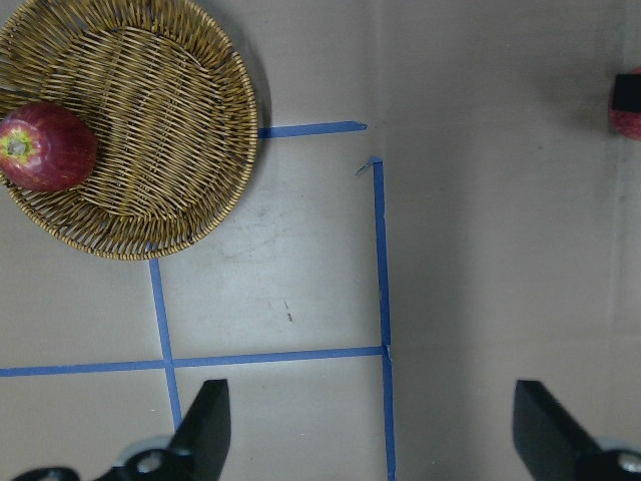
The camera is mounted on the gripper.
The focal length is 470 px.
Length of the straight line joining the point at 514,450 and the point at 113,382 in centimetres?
44.5 cm
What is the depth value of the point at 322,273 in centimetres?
47.6 cm
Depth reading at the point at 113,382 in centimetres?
50.1 cm
